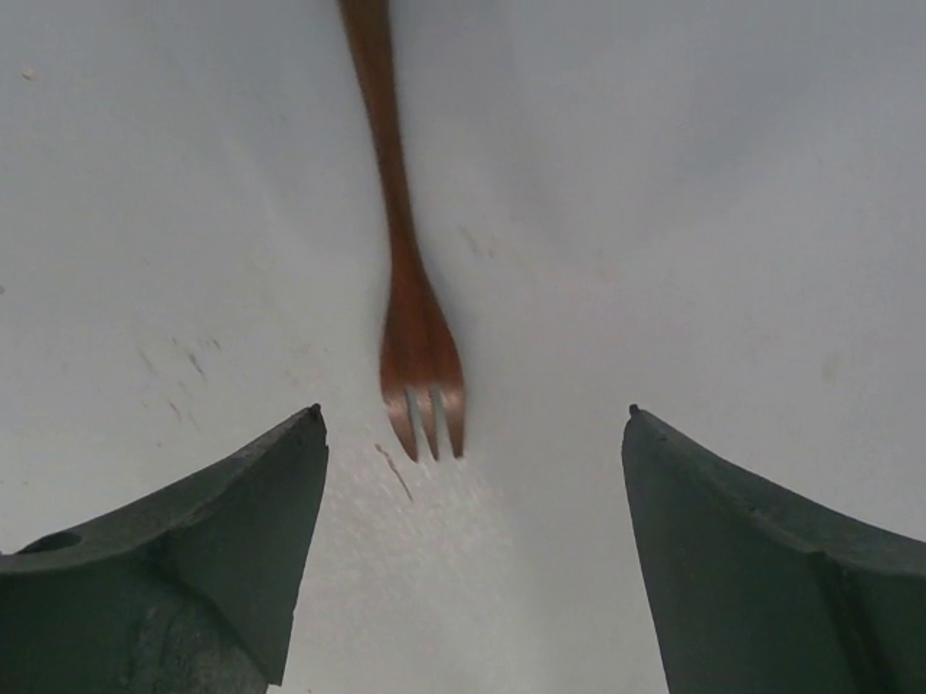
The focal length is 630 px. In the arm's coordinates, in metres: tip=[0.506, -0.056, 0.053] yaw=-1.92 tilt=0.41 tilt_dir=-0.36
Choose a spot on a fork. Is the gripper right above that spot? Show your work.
Fork: pixel (421, 365)
Spot straight below the gripper: (472, 344)
Gap right in the picture ≈ -0.015 m
Gap up in the picture ≈ -0.005 m
Picture right, in the arm's axes = (cos(yaw), sin(yaw)) = (cos(-1.92), sin(-1.92)) = (-0.342, -0.940)
Picture up, in the arm's axes = (-sin(yaw), cos(yaw)) = (0.940, -0.342)
Move = gap right × picture right + gap up × picture up = -0.015 × (-0.342, -0.940) + (-0.005) × (0.940, -0.342) = (0.000, 0.016) m
Goal = tip + move = (0.506, -0.056) + (0.000, 0.016) = (0.506, -0.040) m
Distance to move = √(0.000² + 0.016²) = 0.016 m
Lined up (within 0.02 m)? 0.016 < 0.02, so yes
